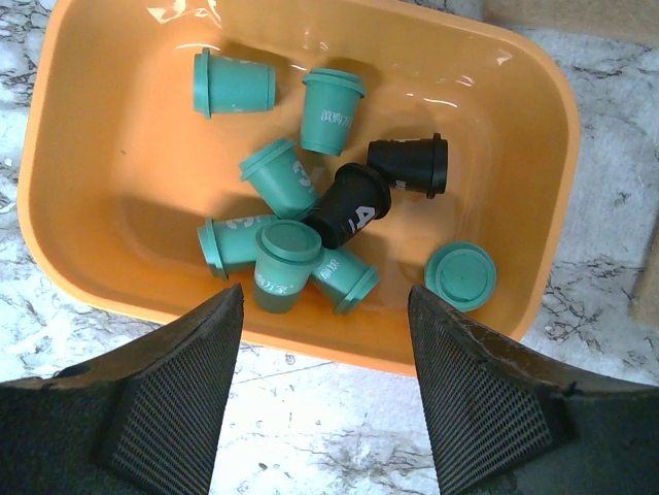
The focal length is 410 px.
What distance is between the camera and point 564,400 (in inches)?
1.98

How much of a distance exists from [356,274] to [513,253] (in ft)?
0.269

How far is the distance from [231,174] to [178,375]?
0.172m

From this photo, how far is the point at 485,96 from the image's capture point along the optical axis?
224 millimetres

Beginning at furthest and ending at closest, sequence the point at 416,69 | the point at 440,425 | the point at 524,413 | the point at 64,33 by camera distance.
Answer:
the point at 416,69, the point at 64,33, the point at 440,425, the point at 524,413

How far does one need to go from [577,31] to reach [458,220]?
135 mm

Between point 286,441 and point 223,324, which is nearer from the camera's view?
point 223,324

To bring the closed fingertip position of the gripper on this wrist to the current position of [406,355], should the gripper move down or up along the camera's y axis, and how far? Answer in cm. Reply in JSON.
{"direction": "down", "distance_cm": 3.3}

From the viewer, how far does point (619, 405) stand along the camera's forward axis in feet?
0.137

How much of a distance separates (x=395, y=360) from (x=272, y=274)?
0.234ft

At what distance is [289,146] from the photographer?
0.699ft

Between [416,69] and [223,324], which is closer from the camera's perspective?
[223,324]

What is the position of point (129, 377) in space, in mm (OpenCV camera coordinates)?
(-36, 23, 72)

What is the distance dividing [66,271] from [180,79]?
0.127m

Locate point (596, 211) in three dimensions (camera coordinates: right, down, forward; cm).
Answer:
(16.7, -2.4, 25.3)

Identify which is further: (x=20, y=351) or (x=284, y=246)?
(x=20, y=351)

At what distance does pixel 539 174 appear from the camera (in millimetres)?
200

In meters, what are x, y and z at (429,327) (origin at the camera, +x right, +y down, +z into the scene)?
(0.029, 0.022, 0.117)

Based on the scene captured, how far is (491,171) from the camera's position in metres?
0.241

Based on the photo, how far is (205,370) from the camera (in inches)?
4.21

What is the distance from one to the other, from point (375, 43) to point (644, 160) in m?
0.186

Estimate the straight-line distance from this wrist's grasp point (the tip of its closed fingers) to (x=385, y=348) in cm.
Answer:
6.7

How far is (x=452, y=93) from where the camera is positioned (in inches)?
9.25

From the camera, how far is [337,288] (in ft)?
0.715

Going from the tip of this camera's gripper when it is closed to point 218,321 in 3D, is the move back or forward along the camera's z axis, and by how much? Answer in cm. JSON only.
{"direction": "back", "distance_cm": 3.0}

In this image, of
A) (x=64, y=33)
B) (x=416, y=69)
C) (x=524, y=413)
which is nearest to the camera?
(x=524, y=413)

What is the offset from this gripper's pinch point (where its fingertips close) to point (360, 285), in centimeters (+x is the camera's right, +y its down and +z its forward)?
(2.1, 0.1, 6.5)
